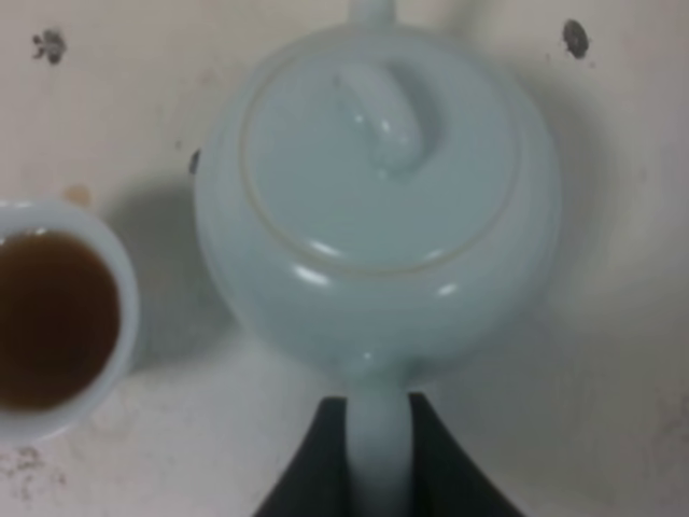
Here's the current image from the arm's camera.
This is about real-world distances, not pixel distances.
pixel column 136, row 36 distance from pixel column 567, row 407 - 7 inches
measured depth of pixel column 672, row 238 - 7 inches
pixel column 199, row 357 camera distance - 8 inches
depth at pixel column 83, row 208 - 8 inches
pixel column 567, row 407 depth from viewpoint - 7 inches
pixel column 136, row 36 depth estimate - 8 inches
pixel column 123, row 36 ↔ pixel column 672, row 238 distance - 7 inches
camera depth of pixel column 123, row 36 - 8 inches
